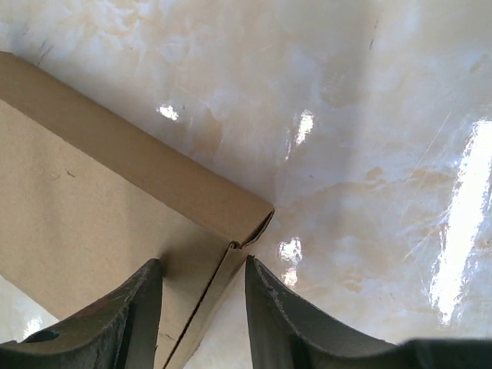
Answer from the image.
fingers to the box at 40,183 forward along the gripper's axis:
34 mm
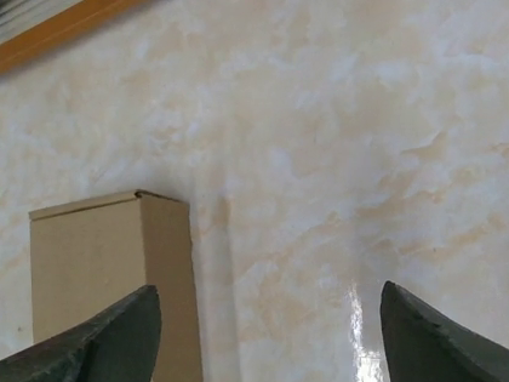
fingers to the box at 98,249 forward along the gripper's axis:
100 mm
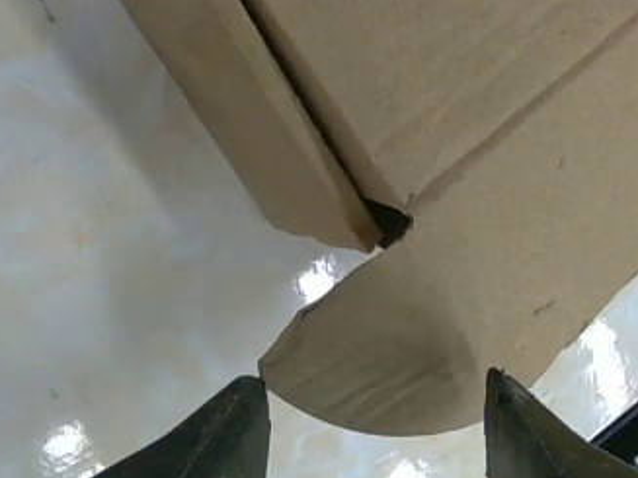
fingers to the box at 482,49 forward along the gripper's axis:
50 mm
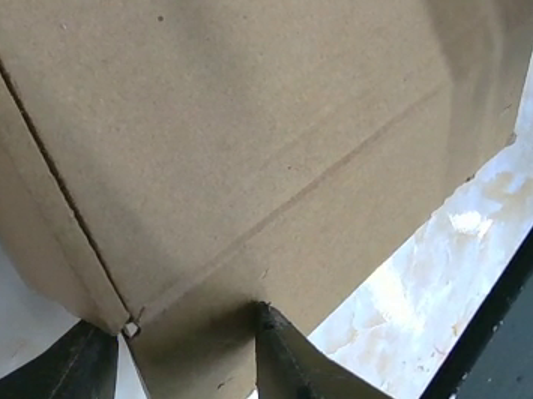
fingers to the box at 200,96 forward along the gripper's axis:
18 mm
